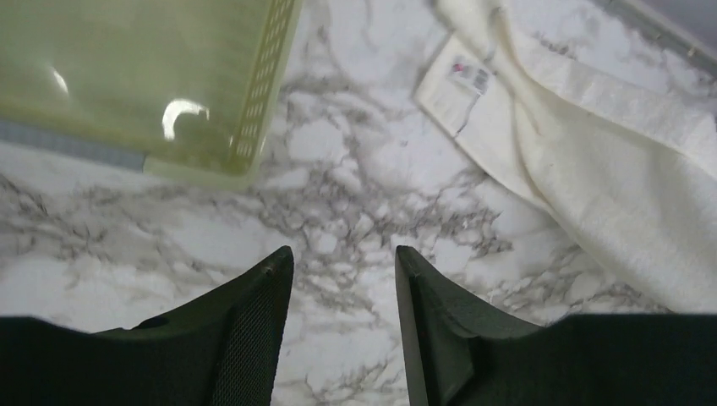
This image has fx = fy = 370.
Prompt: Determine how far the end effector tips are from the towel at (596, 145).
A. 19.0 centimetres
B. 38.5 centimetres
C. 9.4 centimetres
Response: B. 38.5 centimetres

